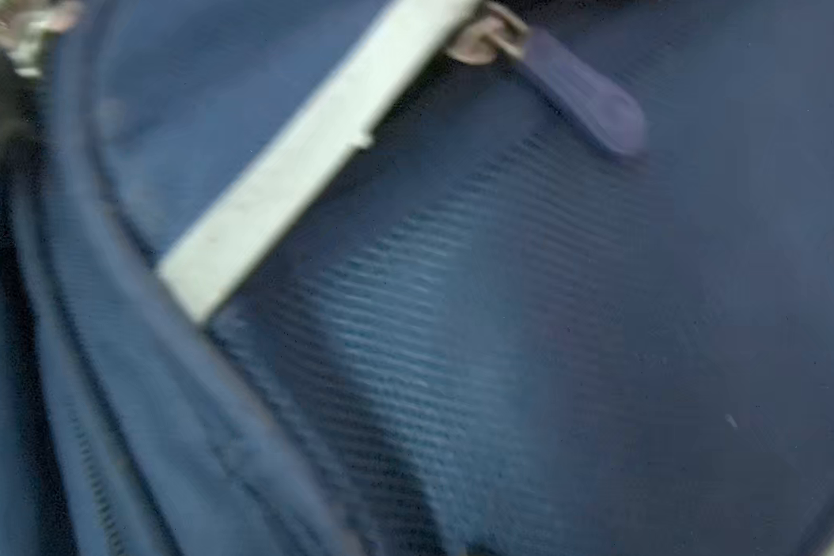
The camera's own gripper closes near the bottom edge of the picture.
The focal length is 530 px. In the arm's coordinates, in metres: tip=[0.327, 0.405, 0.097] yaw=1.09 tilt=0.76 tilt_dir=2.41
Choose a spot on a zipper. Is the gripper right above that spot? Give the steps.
Zipper: at (603, 110)
Spot straight below the gripper: (409, 548)
Offset right in the image ≈ 0.039 m
Offset up in the image ≈ 0.078 m
Image right, in the arm's axes = (cos(yaw), sin(yaw)) = (cos(1.09), sin(1.09)) = (0.462, 0.887)
Image up, in the arm's axes = (-sin(yaw), cos(yaw)) = (-0.887, 0.462)
Move = offset right × image right + offset up × image up = 0.039 × (0.462, 0.887) + 0.078 × (-0.887, 0.462) = (-0.051, 0.071) m
Goal = tip + move = (0.327, 0.405) + (-0.051, 0.071) = (0.276, 0.476) m
Distance to move = √((-0.051)² + 0.071²) = 0.087 m
Lined up (within 0.02 m)? 0.087 ≥ 0.02, so no
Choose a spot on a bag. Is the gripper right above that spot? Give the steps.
Bag: at (540, 232)
Spot straight below the gripper: (409, 548)
Offset right in the image ≈ 0.023 m
Offset up in the image ≈ 0.053 m
Image right, in the arm's axes = (cos(yaw), sin(yaw)) = (cos(1.09), sin(1.09)) = (0.462, 0.887)
Image up, in the arm's axes = (-sin(yaw), cos(yaw)) = (-0.887, 0.462)
Move = offset right × image right + offset up × image up = 0.023 × (0.462, 0.887) + 0.053 × (-0.887, 0.462) = (-0.036, 0.045) m
Goal = tip + move = (0.327, 0.405) + (-0.036, 0.045) = (0.291, 0.450) m
Distance to move = √((-0.036)² + 0.045²) = 0.058 m
Lined up (within 0.02 m)? 0.058 ≥ 0.02, so no
